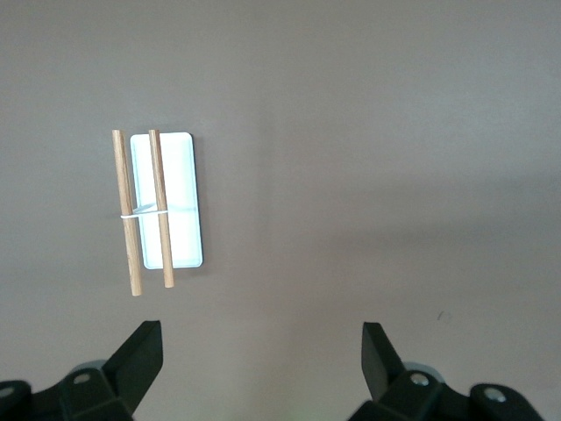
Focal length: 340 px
Prompt: Range to the point at <308, 220>? Measure in cm. Number only.
Response: 62.1

Prompt: How far is the point at <225, 215> to the point at <317, 74>? Measure in cm. Number only.
Response: 29.3

Prompt: Find out if the point at <179, 100> is farther than 34 cm from the camera
Response: Yes.

